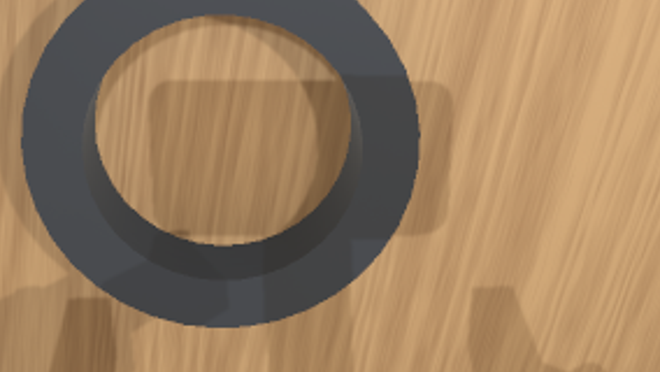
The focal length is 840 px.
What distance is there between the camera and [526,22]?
247 millimetres

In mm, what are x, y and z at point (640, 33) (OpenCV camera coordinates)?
(91, -45, 253)

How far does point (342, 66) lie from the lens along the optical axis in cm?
22.1

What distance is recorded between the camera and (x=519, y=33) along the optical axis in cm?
24.8

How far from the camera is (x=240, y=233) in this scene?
261 mm

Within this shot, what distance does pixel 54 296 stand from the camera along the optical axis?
262mm

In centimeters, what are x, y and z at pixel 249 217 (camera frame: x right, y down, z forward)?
(-2.5, 1.0, 26.0)

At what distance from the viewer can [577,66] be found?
0.254 metres

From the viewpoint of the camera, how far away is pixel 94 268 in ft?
0.767

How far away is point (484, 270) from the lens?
0.905 feet

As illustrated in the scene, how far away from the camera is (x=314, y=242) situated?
242mm
